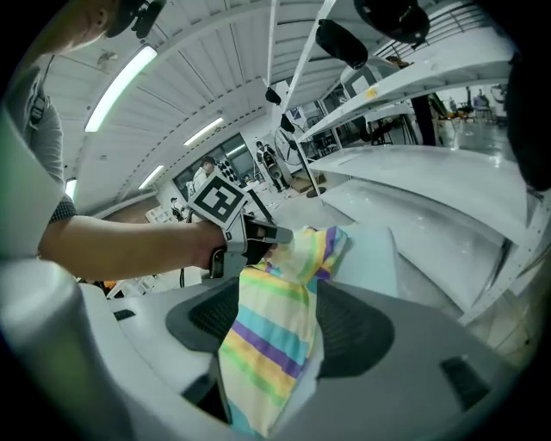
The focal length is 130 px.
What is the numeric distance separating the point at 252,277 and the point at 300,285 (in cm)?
15.6

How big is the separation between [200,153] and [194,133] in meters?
1.470

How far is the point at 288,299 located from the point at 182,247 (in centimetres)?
21.4

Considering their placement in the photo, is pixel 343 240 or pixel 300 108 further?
pixel 300 108

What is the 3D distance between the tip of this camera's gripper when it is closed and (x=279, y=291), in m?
0.196

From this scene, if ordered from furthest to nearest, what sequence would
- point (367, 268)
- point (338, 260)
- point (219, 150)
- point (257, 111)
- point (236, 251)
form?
point (219, 150) > point (257, 111) > point (338, 260) > point (367, 268) > point (236, 251)

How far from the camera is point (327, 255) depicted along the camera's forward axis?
0.865 ft

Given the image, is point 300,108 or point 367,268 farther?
point 300,108

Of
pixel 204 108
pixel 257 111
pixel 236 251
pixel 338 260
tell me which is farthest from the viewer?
pixel 257 111

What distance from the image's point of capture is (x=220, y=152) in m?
4.463

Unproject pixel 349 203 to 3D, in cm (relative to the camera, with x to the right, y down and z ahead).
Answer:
(79.0, -14.3, 129.7)

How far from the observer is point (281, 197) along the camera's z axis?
134.50 inches

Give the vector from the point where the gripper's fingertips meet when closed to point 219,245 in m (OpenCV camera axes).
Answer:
(-0.076, -0.011, 0.071)

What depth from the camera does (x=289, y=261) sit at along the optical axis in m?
0.264

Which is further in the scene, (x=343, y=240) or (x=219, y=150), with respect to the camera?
(x=219, y=150)

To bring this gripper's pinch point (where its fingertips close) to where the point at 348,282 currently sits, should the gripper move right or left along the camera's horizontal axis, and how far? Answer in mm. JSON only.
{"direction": "right", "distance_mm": 142}

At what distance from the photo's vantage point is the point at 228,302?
7.6cm

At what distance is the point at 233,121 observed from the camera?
3.823 meters

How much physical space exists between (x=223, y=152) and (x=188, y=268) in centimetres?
412.5

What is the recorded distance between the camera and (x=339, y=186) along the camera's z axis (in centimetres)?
179.6

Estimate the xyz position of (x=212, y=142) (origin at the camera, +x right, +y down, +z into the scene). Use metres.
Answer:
(-2.373, -2.732, 4.118)

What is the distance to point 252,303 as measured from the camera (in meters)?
0.267

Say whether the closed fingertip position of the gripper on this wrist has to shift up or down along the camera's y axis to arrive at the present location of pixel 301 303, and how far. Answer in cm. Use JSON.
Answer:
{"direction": "down", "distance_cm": 10.7}

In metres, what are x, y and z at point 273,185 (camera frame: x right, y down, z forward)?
(-0.125, -1.107, 4.523)

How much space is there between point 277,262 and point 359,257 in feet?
0.576

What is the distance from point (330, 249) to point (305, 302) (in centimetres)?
12.3

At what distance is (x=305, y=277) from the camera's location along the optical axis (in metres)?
0.245
